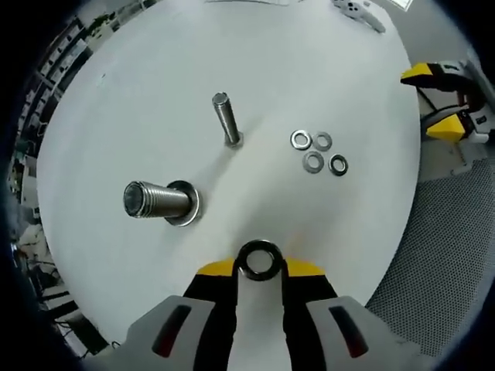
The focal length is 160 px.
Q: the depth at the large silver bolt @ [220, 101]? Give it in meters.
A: Somewhere near 0.077 m.
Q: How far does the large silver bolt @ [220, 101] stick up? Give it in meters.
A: It's 0.061 m tall.
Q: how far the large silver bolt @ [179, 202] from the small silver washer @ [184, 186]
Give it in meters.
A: About 0.020 m, straight-line.
